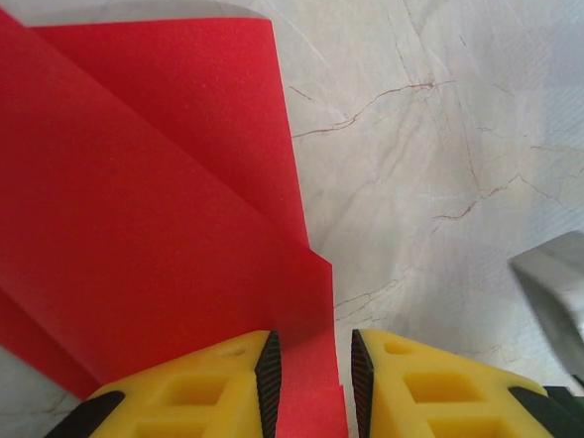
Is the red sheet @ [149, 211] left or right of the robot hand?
left
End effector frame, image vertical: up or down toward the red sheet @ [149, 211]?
up
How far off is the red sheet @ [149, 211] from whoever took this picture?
69 millimetres
